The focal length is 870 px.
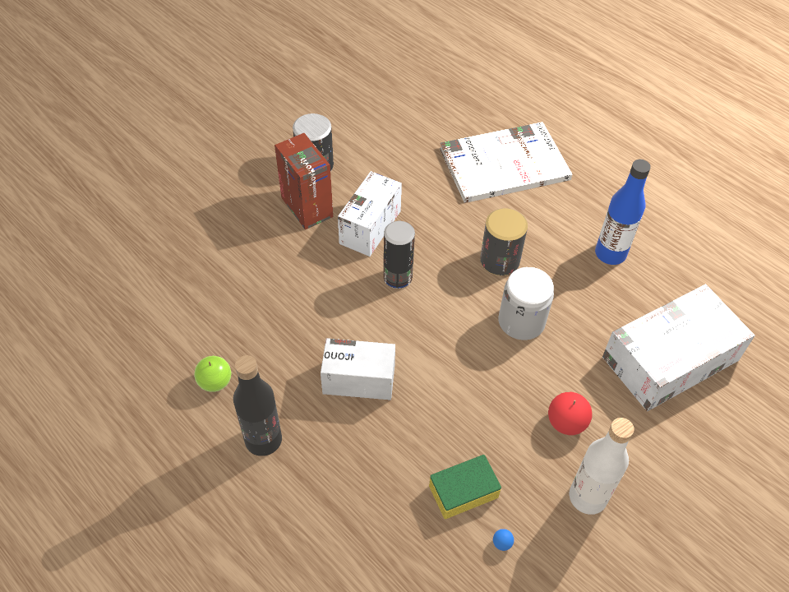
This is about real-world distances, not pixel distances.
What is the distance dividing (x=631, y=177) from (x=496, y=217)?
23.9 centimetres

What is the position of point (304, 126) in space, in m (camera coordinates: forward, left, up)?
(1.661, 0.172, 0.324)

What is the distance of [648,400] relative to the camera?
4.659ft

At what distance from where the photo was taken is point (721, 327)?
144.1 centimetres

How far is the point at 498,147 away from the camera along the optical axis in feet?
5.798

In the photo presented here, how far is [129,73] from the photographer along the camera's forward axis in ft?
6.247

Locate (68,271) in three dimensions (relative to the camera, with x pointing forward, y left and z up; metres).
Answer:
(1.587, 0.595, 0.044)

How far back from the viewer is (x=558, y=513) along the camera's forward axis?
1.333m

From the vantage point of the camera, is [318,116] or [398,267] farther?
[318,116]

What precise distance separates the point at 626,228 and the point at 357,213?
0.479 metres

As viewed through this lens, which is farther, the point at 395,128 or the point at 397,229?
the point at 395,128

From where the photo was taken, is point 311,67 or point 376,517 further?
point 311,67

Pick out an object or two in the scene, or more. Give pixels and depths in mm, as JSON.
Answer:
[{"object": "jar", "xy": [526, 303], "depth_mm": 1429}]

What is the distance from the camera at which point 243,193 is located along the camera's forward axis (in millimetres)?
1705

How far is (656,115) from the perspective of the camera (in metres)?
1.855

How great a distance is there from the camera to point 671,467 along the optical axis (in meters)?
1.381

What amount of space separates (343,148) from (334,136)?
0.133 ft

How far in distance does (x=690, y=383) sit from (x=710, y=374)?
4.8 centimetres
